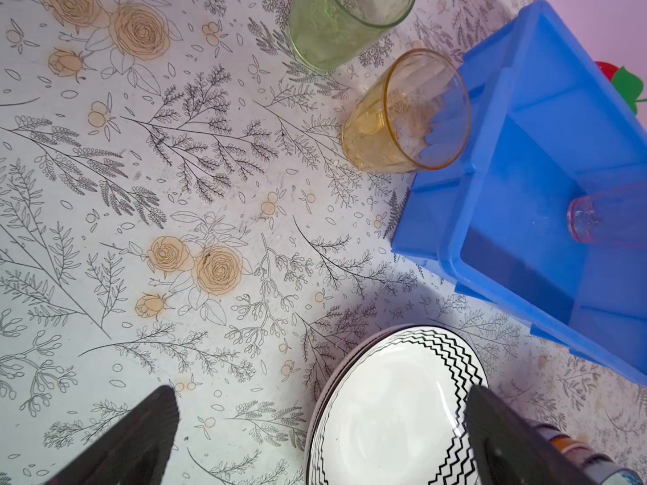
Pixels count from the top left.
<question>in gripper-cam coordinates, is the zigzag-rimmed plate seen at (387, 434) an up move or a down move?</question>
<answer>Down.</answer>
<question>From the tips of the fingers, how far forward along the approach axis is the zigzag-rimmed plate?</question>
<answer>5.0 inches.</answer>
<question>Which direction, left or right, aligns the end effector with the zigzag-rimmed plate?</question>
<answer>Right.</answer>
